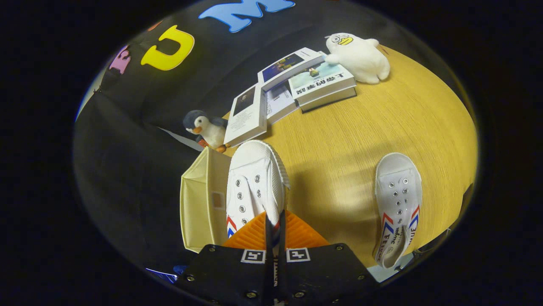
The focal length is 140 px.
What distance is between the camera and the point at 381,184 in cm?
18.6

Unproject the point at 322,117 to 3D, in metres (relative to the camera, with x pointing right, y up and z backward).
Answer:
(0.121, 0.124, -0.337)

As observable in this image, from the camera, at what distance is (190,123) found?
0.433m

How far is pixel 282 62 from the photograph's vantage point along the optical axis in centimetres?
39.7

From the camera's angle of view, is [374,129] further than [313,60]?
No

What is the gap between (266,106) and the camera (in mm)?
450

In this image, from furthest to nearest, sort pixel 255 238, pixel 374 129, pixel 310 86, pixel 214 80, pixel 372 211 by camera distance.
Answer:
pixel 214 80
pixel 310 86
pixel 374 129
pixel 372 211
pixel 255 238

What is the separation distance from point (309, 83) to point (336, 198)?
0.327 m

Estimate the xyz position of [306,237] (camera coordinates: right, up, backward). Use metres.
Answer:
(0.024, -0.069, -0.089)

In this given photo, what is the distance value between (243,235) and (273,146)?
13.26 inches

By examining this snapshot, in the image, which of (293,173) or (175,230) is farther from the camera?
(175,230)

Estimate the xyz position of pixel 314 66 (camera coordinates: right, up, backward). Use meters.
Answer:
(0.118, 0.324, -0.327)

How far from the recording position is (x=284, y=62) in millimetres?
389

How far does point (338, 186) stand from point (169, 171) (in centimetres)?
105.4

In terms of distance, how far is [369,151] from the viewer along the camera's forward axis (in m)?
0.238

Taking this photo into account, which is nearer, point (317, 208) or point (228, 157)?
point (317, 208)

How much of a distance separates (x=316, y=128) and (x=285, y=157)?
0.392 ft

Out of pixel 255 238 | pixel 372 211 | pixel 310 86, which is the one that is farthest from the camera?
pixel 310 86

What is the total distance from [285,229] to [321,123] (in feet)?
1.015

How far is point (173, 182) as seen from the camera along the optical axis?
80.2 centimetres

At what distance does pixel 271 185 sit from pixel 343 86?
1.033ft

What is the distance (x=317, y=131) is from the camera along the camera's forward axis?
33.3cm

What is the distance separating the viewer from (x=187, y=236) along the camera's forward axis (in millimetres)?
265
